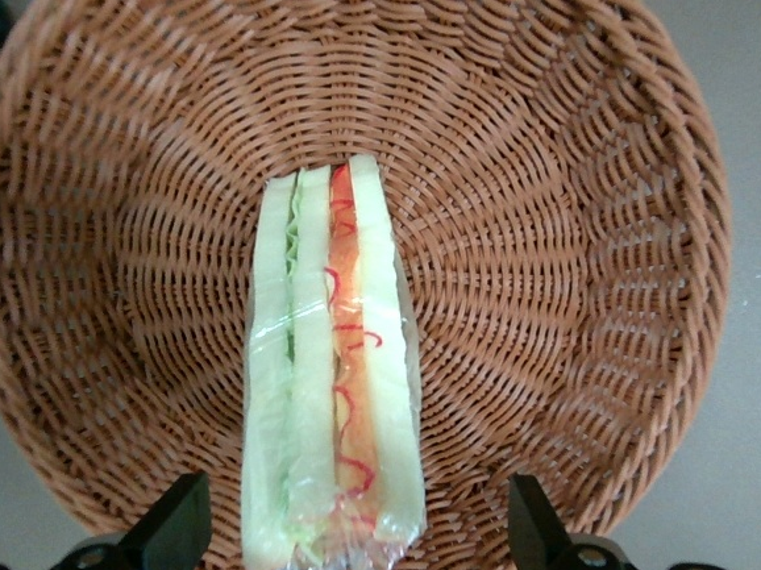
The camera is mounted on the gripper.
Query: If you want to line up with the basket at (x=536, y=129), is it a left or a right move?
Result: Right.
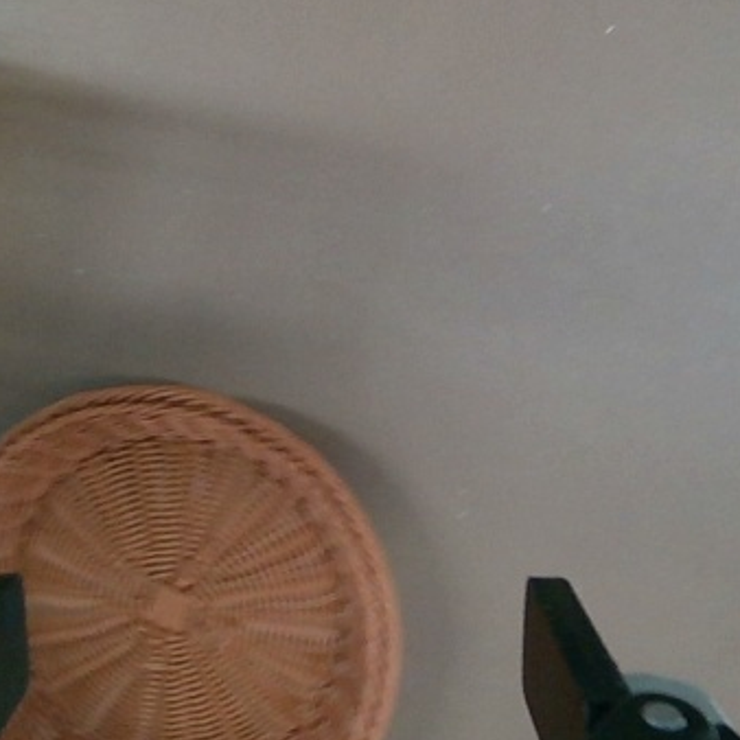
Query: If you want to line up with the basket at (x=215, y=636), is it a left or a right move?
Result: Left.
